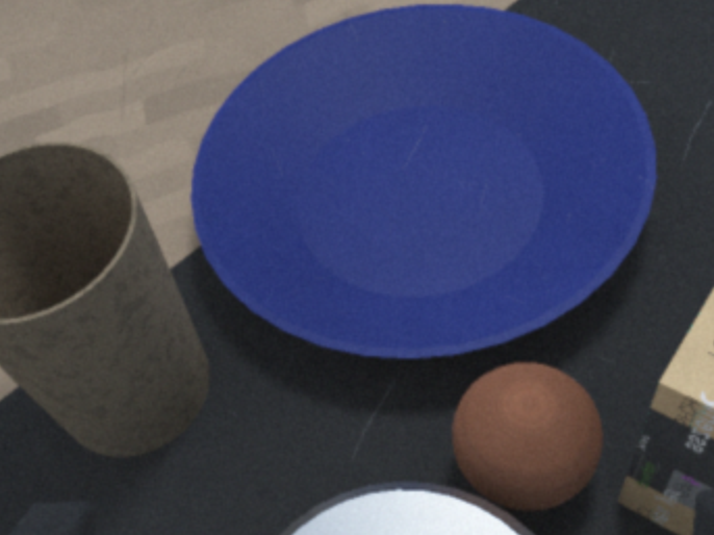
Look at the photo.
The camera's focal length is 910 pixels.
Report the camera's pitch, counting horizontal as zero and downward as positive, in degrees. 54°.
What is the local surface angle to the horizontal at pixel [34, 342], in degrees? 88°.
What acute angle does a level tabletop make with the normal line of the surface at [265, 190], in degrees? 60°.
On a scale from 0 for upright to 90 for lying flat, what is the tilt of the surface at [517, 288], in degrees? 58°.
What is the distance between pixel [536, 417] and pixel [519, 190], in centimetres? 11cm.
